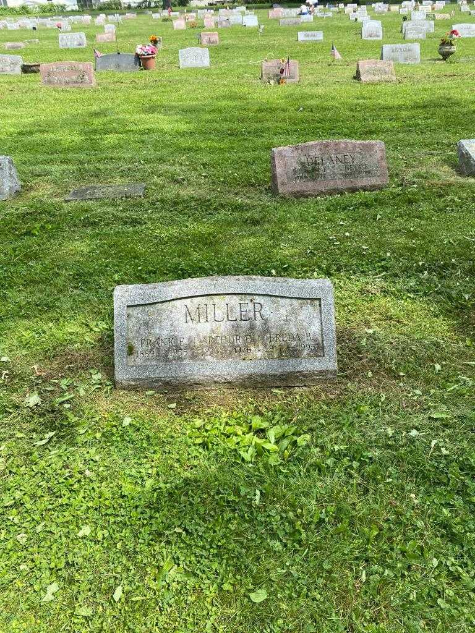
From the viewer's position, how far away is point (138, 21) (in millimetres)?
40000

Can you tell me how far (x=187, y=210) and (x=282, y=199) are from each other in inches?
59.7

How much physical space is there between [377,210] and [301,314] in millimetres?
3590

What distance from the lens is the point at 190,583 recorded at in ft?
8.66

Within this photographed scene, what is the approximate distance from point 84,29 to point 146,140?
31.0m

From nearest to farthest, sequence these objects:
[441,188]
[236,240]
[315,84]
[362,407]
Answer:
1. [362,407]
2. [236,240]
3. [441,188]
4. [315,84]

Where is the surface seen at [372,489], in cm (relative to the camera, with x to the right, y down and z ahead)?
(89, 114, 309)

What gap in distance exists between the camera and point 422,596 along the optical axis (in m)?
2.53

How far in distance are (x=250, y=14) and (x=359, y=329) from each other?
1707 inches

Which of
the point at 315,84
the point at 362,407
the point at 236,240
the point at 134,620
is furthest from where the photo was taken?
the point at 315,84

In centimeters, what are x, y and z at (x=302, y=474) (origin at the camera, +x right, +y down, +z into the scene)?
(44, 108, 320)

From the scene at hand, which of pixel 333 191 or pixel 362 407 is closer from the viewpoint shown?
pixel 362 407

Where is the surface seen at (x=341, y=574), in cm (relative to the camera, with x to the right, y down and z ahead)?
(59, 146, 264)

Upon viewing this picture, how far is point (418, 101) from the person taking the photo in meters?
12.1

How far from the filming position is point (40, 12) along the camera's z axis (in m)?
55.4

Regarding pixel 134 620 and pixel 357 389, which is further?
pixel 357 389

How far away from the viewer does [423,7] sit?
3741 centimetres

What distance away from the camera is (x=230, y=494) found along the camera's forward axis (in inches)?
122

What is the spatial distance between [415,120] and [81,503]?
10.8m

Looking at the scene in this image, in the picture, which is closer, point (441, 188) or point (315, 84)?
point (441, 188)

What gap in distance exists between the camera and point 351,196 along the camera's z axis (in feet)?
23.6

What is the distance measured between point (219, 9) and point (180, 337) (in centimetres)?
5367

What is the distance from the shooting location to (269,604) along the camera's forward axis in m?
2.54
